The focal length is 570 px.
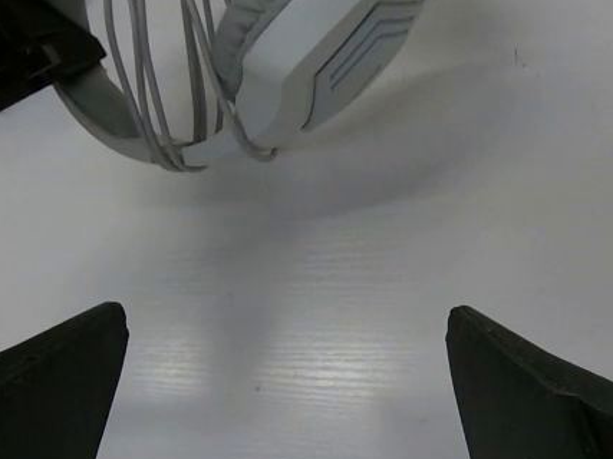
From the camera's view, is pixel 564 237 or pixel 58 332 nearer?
pixel 58 332

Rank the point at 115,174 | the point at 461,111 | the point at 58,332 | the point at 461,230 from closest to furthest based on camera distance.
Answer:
1. the point at 58,332
2. the point at 461,230
3. the point at 461,111
4. the point at 115,174

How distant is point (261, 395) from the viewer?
33.6 centimetres

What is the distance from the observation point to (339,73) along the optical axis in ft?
0.833

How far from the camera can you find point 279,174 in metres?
0.377

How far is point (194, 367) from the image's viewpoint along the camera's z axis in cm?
35.4

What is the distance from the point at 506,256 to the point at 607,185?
68 mm

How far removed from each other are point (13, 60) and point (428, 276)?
24.1 cm

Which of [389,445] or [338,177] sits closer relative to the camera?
[389,445]

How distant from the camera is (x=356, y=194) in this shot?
0.356 metres

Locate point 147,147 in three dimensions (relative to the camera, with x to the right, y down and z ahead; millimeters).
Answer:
(-82, -42, 289)

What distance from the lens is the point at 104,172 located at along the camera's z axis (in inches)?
16.54

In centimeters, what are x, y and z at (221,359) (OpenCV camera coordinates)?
(-5.3, 8.1, 35.0)

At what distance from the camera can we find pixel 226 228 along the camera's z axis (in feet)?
1.234

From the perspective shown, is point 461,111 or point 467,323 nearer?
point 467,323

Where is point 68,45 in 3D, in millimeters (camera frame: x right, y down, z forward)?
(-127, -98, 301)

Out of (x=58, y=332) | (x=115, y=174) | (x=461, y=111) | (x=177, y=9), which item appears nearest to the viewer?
(x=58, y=332)

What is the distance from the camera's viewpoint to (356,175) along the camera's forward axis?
0.360 m

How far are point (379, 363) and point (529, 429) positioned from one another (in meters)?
0.231

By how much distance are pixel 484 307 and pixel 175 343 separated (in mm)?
193

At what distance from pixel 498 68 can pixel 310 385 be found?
0.227m

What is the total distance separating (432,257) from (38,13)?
25.0 centimetres

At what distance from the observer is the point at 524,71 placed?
1.143 ft
